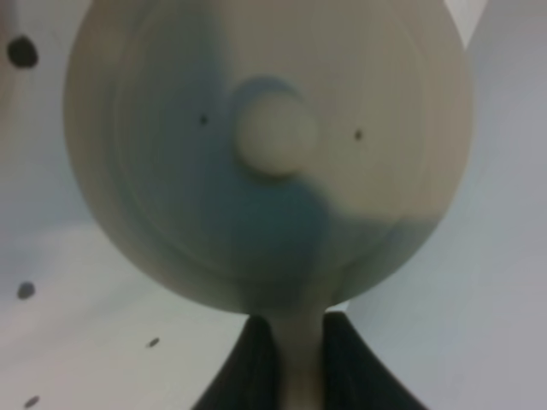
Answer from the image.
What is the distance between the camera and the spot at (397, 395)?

8.1 cm

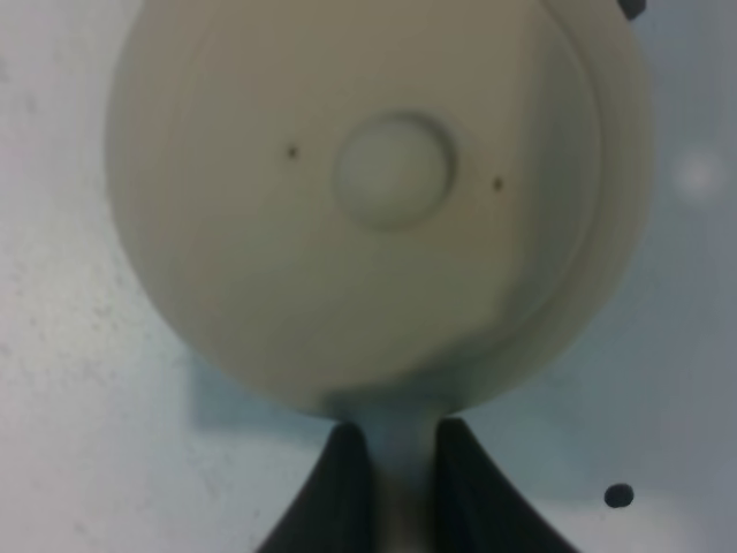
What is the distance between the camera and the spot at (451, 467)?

9.8 cm

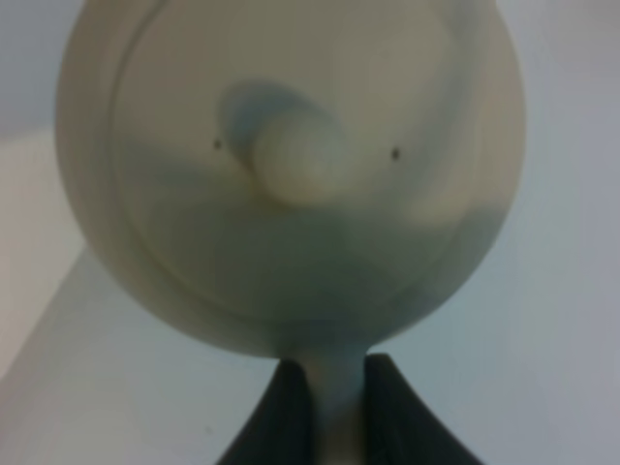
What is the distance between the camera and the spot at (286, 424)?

9.0 cm

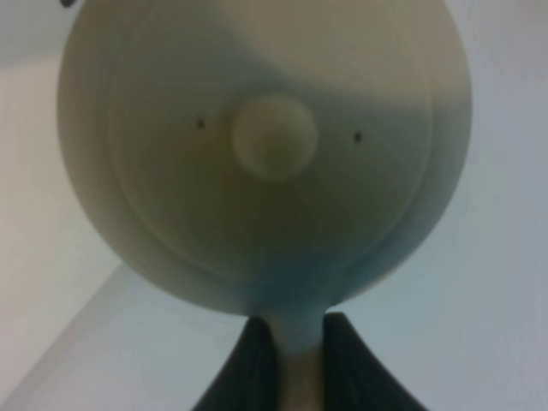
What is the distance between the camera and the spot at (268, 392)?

9.2 cm

